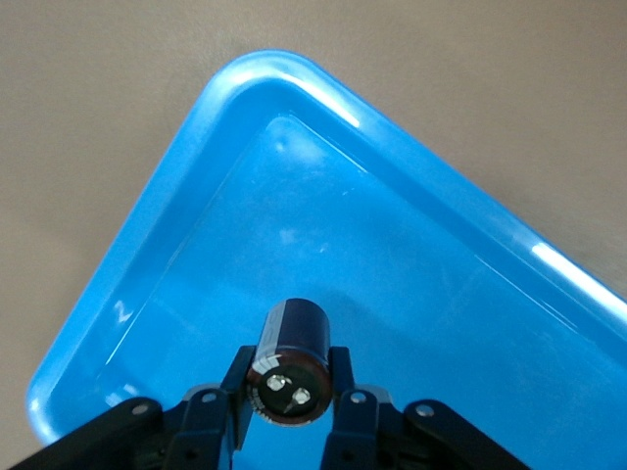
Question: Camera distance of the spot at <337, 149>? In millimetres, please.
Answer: 197 millimetres

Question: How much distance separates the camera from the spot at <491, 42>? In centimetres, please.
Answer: 18.1 centimetres

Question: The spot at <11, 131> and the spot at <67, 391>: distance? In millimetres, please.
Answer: 155 millimetres

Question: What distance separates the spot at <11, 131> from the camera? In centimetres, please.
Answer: 21.7 centimetres

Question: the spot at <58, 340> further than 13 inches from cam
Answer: no

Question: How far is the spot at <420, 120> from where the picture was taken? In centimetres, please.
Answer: 19.1 centimetres

